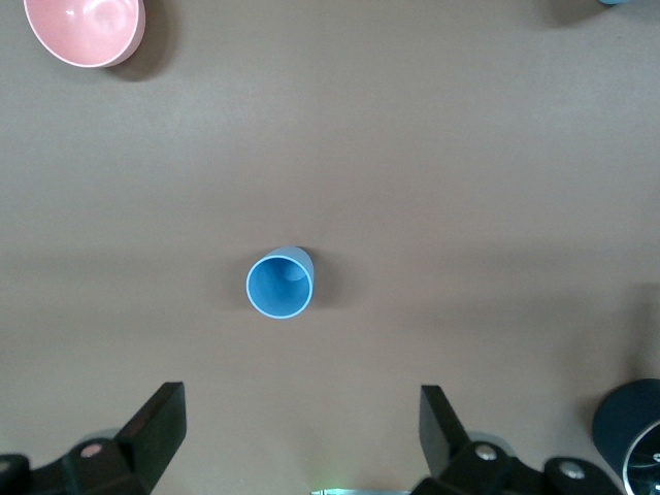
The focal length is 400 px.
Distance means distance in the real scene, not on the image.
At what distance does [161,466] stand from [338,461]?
23.11 inches

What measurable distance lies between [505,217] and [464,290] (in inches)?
4.55

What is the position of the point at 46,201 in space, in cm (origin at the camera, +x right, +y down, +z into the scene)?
(-41.2, -6.8, 56.9)

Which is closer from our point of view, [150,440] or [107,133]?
[150,440]

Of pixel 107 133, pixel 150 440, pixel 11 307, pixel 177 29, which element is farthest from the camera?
pixel 11 307

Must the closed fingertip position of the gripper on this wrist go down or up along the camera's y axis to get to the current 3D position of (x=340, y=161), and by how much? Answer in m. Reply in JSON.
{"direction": "up", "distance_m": 0.177}

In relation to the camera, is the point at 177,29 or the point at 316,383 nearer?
the point at 177,29

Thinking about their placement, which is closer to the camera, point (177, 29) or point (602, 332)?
point (177, 29)

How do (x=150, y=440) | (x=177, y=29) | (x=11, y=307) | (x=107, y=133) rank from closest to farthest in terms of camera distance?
(x=150, y=440) < (x=177, y=29) < (x=107, y=133) < (x=11, y=307)

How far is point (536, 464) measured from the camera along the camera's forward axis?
624mm

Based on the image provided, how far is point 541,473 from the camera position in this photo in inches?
3.99

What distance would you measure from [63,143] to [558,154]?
67.0 cm

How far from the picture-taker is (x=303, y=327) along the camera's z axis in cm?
59.3

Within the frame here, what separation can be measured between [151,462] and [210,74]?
0.50m

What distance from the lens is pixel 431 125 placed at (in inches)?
20.38

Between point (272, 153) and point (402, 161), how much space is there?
0.17 meters

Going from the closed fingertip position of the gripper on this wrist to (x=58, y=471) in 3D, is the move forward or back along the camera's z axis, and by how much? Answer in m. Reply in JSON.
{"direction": "back", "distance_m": 0.063}

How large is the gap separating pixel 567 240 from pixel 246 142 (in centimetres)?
45.6

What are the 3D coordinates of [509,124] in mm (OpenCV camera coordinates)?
(229, -161, 512)

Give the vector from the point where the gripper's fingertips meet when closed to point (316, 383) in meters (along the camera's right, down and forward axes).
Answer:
(-0.015, 0.146, 0.449)

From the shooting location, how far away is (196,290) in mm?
588

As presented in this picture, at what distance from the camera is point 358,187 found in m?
0.54

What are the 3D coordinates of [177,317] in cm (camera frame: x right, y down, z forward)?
(-23.3, 10.3, 60.0)

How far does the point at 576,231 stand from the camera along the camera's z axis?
1.766 ft

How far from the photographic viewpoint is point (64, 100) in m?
0.54

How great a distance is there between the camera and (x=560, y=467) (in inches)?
3.80

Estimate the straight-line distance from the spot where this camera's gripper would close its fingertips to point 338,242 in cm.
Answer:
40.3
